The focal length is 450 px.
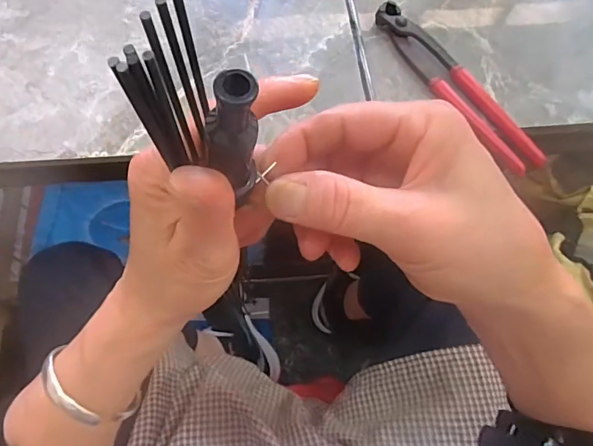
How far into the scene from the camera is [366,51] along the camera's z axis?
0.430 m

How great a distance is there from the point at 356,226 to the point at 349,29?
324mm

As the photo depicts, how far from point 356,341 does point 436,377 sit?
55.5 centimetres

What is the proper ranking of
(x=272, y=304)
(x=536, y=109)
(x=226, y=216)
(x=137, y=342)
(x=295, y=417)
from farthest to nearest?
(x=272, y=304) → (x=295, y=417) → (x=536, y=109) → (x=137, y=342) → (x=226, y=216)

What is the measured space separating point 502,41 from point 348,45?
149 millimetres

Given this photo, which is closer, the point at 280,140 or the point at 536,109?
the point at 280,140

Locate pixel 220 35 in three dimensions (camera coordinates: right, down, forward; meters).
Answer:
(-0.075, -0.184, 0.424)

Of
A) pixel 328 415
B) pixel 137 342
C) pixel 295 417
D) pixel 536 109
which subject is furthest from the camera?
pixel 328 415

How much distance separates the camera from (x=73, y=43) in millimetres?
406

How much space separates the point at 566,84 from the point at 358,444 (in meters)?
0.393

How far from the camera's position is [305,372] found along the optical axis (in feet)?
3.413

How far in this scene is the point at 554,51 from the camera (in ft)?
1.455

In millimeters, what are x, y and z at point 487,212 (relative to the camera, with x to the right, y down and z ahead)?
(73, -5, 181)

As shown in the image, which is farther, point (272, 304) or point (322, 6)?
point (272, 304)

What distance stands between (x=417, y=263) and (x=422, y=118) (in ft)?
0.193

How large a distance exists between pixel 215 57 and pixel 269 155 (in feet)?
0.861

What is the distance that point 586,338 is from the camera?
0.211 meters

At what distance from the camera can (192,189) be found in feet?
0.474

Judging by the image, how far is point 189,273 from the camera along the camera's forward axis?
194 mm

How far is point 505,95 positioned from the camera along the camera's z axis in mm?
423

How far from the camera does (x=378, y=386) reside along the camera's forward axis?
0.510 meters

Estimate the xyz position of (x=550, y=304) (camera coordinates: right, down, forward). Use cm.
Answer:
(10.2, 3.2, 19.7)

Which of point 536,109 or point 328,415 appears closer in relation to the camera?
point 536,109
